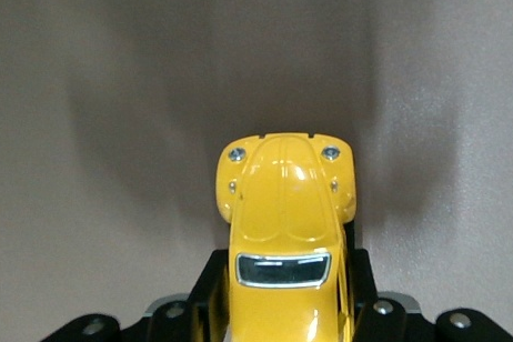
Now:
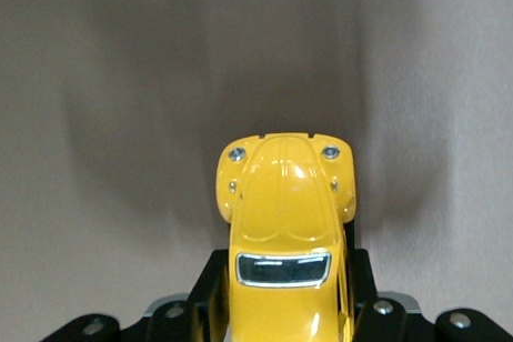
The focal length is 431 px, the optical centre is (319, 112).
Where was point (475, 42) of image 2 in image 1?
[480, 284]
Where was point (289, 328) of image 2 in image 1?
moved
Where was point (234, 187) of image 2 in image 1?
moved
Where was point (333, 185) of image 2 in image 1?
moved
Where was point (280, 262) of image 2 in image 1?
moved
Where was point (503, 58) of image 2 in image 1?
[504, 298]
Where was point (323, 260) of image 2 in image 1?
moved
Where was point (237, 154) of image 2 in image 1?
moved
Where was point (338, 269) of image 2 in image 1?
moved
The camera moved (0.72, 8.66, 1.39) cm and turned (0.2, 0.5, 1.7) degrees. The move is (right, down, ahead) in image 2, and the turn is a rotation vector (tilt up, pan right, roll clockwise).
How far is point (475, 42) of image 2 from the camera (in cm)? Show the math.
In image 1: (480, 284)
Lens distortion: small
With the camera's turn undone = (480, 284) rotated by (-0.2, -0.5, -1.7) degrees = (481, 280)
Disparity in y = 280 - 42 = 238 px
Pixels from centre = 280 - 112 = 168 px
Depth = (focal length · move down - pixels from centre · move ahead) / disparity = (431 · 8.66 - 168 · 1.39) / 238 = (3732.46 - 233.52) / 238 = 3498.94 / 238 = 14.7 cm
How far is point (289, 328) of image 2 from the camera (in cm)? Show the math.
In image 1: it moved, so can't triangulate
Depth ≈ 12.0 cm
